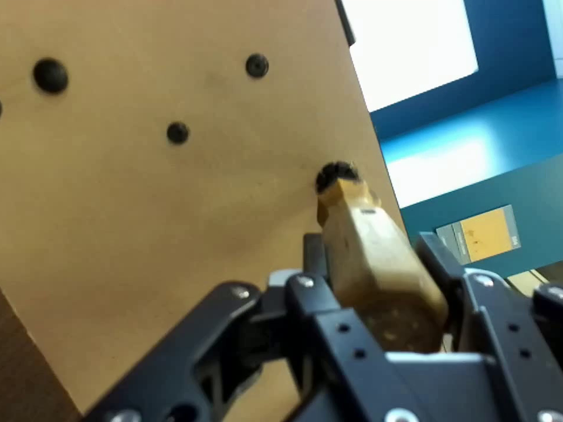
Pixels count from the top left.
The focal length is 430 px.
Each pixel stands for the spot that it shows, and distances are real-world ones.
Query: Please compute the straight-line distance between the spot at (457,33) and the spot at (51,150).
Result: 3614 millimeters
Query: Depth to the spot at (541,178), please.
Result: 2157 millimeters
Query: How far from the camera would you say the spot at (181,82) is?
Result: 278 millimeters
